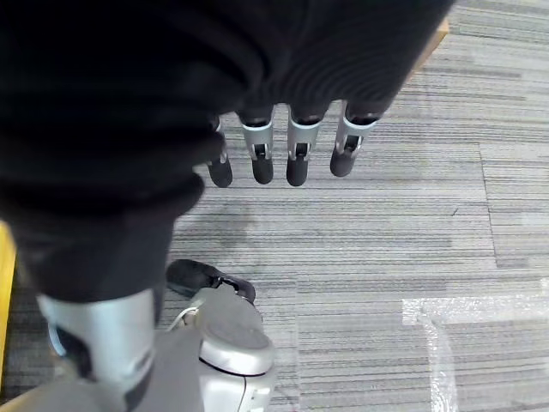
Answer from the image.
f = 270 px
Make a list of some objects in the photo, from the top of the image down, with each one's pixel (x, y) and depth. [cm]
yellow object: [443, 30], 50.0 cm
clear tape: [433, 313], 57.5 cm

